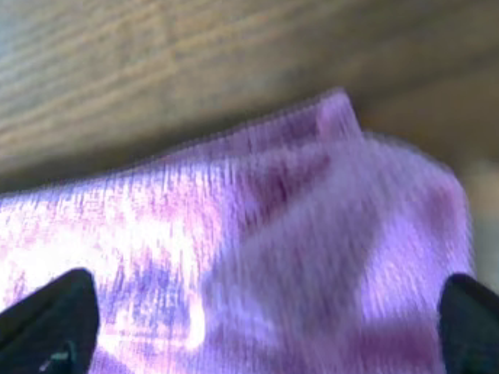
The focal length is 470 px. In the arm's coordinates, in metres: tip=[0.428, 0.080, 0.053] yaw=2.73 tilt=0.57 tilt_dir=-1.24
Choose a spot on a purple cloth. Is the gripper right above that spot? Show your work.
Purple cloth: at (270, 247)
Spot straight below the gripper: (314, 264)
Offset right in the image ≈ -0.013 m
Offset up in the image ≈ 0.003 m
Image right, in the arm's axes = (cos(yaw), sin(yaw)) = (cos(2.73), sin(2.73)) = (-0.916, 0.400)
Image up, in the arm's axes = (-sin(yaw), cos(yaw)) = (-0.400, -0.916)
Move = offset right × image right + offset up × image up = -0.013 × (-0.916, 0.400) + 0.003 × (-0.400, -0.916) = (0.011, -0.008) m
Target = tip + move = (0.428, 0.080) + (0.011, -0.008) = (0.439, 0.072) m
Distance to move = √(0.011² + (-0.008)²) = 0.014 m
Lined up (within 0.02 m)? 0.014 < 0.02, so yes
